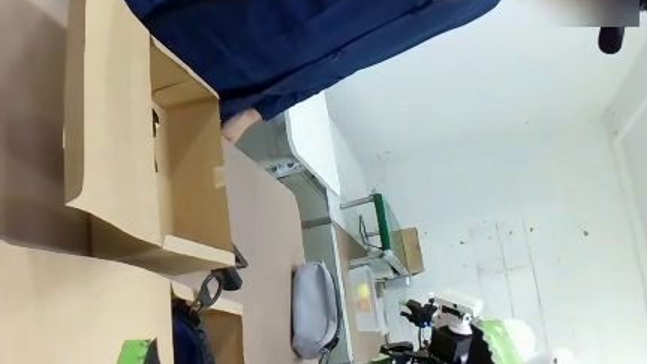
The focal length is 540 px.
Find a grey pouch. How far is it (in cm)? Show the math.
Location: (313, 286)
Edge pixels: (316, 262), (316, 357)
Apparent size = 357 - 262 = 95 px
Actual size ≈ 20.9 cm
Depth = focal length × actual size / apparent size = 540 × 20.9 / 95 = 118.8 cm
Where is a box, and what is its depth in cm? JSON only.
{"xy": [147, 180], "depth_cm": 50.8}
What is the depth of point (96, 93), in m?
0.391
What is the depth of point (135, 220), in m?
0.452
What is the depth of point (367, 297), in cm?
246.4
